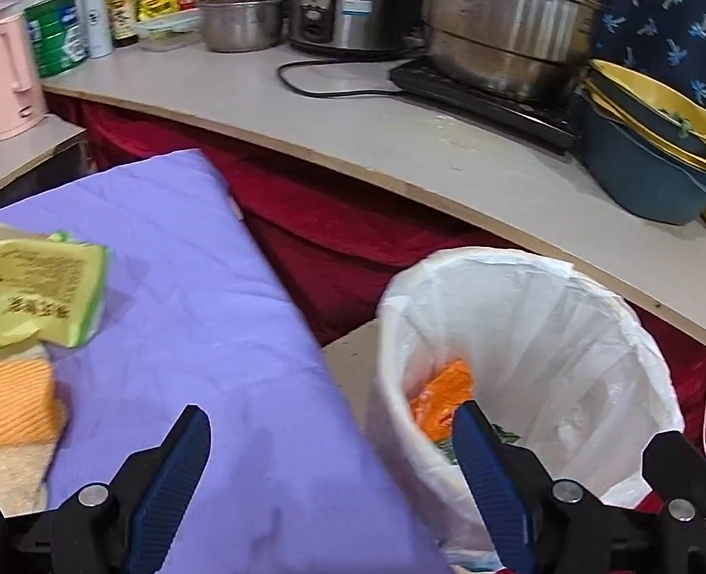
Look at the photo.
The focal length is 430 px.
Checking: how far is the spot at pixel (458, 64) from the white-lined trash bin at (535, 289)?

The actual distance between the spot at pixel (458, 64) and the white-lined trash bin at (535, 289) is close to 0.340 meters.

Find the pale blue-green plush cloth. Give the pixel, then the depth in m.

I don't see any pale blue-green plush cloth in this image.

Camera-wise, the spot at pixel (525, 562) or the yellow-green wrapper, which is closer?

For the spot at pixel (525, 562) versus the yellow-green wrapper, closer to the camera is the spot at pixel (525, 562).

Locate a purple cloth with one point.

(203, 289)

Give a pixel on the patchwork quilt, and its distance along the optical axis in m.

I'd need a view that shows the patchwork quilt, and this one doesn't.

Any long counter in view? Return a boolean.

True

